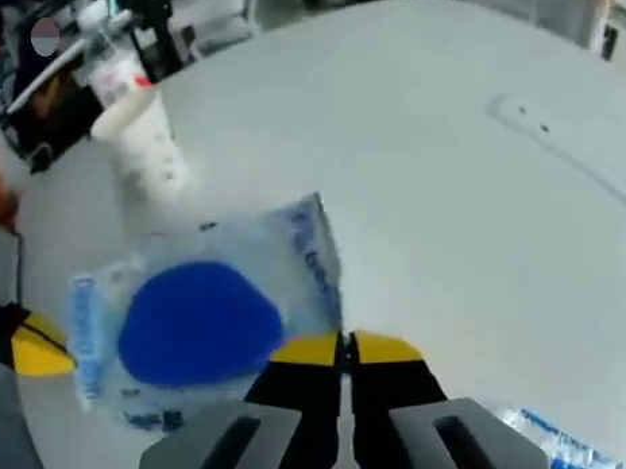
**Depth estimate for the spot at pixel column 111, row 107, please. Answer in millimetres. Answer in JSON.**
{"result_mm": 188}

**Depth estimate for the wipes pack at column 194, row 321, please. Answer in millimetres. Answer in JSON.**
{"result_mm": 148}

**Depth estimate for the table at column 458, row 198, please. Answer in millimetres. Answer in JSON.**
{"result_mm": 181}

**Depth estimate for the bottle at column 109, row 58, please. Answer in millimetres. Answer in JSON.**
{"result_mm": 166}

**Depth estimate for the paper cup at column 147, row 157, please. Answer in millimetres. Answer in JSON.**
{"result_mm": 183}

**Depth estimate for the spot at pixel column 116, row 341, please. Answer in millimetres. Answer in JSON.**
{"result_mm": 151}

